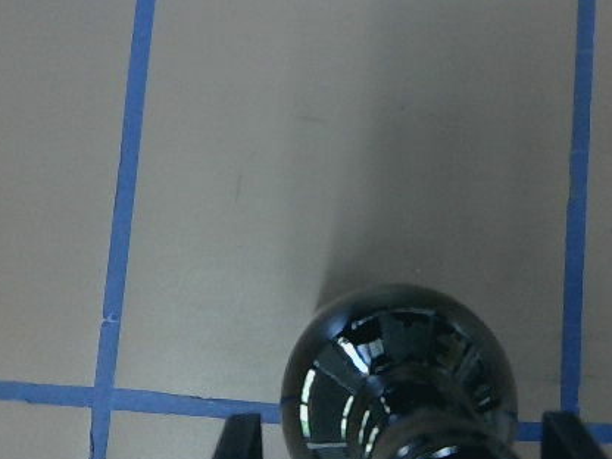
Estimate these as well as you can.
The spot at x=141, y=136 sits 36.6 cm from the camera.
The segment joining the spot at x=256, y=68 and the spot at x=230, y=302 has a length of 12.5 cm.
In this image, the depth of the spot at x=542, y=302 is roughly 35.5 cm.
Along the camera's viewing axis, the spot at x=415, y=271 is 35.8 cm out.
